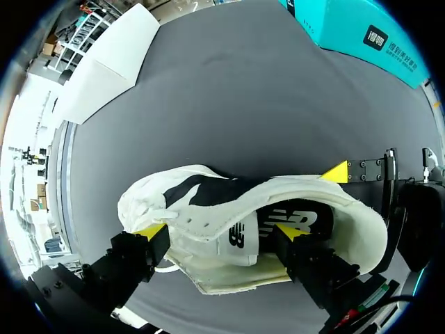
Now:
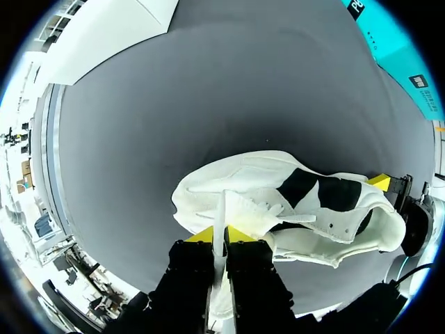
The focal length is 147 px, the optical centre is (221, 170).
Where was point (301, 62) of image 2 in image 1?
[219, 81]
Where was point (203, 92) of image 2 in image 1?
[149, 129]
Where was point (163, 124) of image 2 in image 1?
[128, 155]
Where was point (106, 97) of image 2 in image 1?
[100, 137]
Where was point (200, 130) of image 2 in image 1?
[146, 157]
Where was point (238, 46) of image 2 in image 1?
[172, 87]
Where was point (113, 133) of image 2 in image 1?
[103, 163]
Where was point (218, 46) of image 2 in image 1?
[160, 91]
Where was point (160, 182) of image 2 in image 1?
hidden
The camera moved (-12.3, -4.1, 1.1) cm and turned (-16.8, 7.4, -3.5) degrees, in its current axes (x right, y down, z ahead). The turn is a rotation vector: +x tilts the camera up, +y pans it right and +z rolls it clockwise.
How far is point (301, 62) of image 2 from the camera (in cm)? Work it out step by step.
In image 1: (219, 81)
Lens distortion: too large to triangulate
Estimated depth ≈ 13.6 cm
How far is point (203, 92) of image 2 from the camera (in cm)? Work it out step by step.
In image 1: (149, 129)
Lens distortion: too large to triangulate
Estimated depth ≈ 16.8 cm
